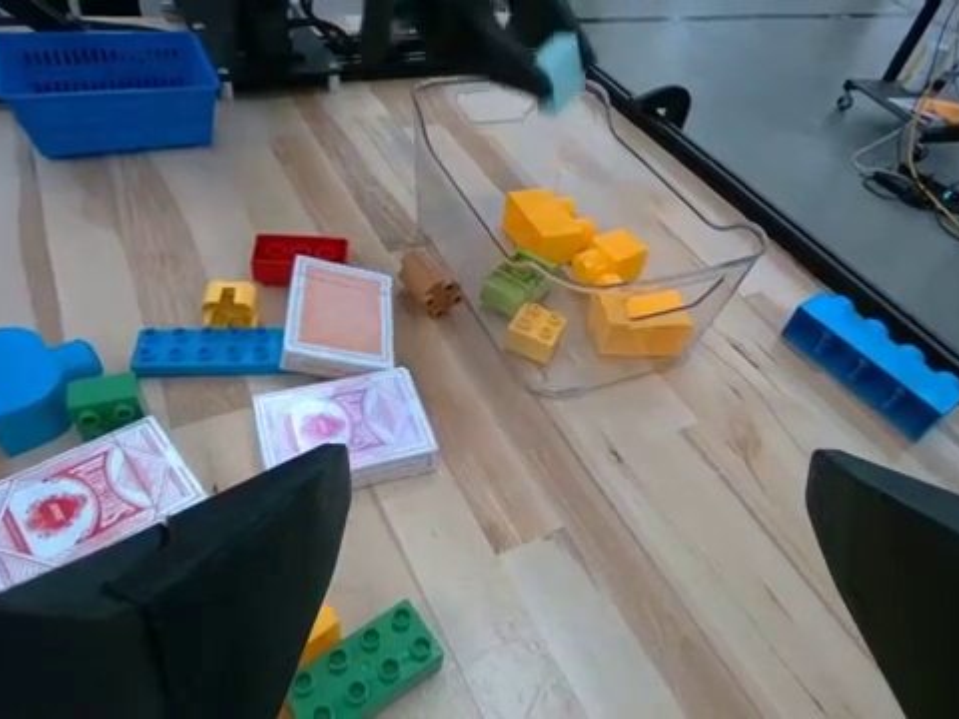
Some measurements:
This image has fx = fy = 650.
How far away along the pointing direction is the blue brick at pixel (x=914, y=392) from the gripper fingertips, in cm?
32.9

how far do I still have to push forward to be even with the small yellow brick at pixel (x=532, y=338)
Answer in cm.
30.3

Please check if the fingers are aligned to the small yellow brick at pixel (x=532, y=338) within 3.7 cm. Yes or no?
No.

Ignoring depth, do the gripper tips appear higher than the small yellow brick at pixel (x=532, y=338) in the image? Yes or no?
No.

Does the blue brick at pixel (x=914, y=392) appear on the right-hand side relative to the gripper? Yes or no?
Yes.

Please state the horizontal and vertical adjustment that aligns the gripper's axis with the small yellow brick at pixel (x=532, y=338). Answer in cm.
left: 0.5, down: 7.8

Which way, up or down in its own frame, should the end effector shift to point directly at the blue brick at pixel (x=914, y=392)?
down

